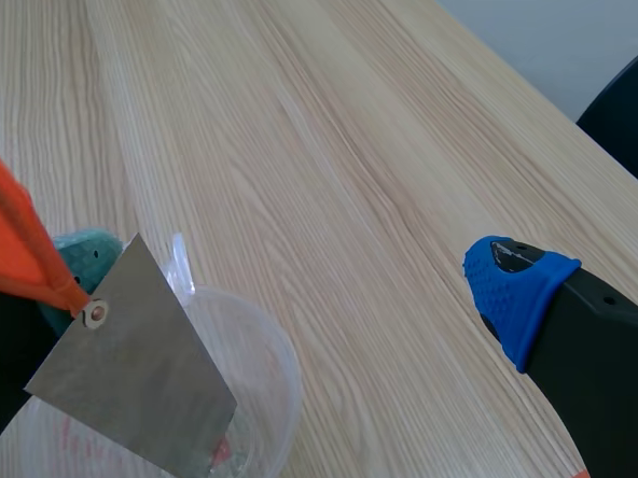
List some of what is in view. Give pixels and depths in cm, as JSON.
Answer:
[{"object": "metal plate", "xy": [135, 381], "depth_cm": 11.5}]

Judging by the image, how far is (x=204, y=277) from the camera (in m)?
0.287

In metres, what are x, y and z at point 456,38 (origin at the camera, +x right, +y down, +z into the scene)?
(0.164, -0.240, 0.493)

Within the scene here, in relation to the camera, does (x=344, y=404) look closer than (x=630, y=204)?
Yes

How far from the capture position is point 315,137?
0.376 meters

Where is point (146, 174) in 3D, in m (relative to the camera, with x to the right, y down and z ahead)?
(-0.137, -0.051, 0.339)

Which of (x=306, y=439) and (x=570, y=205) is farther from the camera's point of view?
(x=570, y=205)

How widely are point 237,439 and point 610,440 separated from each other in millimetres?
196

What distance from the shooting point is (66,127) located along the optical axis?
36.6 centimetres

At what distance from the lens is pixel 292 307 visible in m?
0.277

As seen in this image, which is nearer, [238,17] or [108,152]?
[108,152]

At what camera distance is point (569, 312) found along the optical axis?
0.079 meters

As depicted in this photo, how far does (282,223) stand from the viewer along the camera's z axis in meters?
0.318

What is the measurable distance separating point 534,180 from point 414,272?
0.153 metres

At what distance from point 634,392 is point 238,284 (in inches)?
9.59

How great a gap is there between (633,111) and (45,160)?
57.8 cm

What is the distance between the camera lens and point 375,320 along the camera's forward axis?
0.274 metres

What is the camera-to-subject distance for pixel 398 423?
0.777 feet
